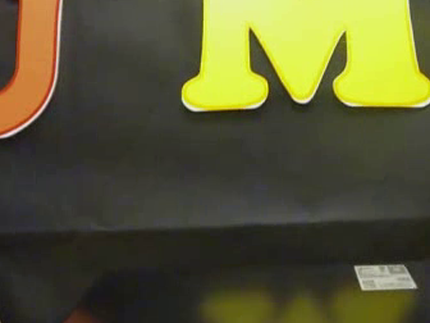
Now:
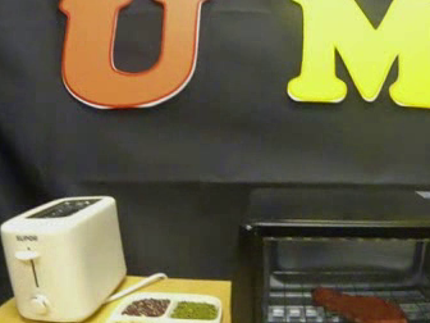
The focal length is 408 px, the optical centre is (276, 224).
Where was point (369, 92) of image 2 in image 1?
[302, 90]
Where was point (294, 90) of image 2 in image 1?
[192, 96]
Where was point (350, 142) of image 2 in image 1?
[276, 166]
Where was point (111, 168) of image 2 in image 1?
out of view
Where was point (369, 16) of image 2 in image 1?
out of view
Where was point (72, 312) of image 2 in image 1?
out of view
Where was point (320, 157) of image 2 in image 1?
[231, 189]
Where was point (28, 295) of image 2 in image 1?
out of view
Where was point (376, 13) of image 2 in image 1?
out of view
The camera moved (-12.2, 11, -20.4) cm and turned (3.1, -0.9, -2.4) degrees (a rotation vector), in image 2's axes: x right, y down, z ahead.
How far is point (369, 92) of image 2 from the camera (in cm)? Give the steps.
In image 1: (302, 90)
Lens distortion: too large to triangulate
Estimated depth ≈ 69.3 cm
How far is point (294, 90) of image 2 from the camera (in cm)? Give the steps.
In image 1: (192, 96)
Lens distortion: too large to triangulate
Estimated depth ≈ 68.3 cm
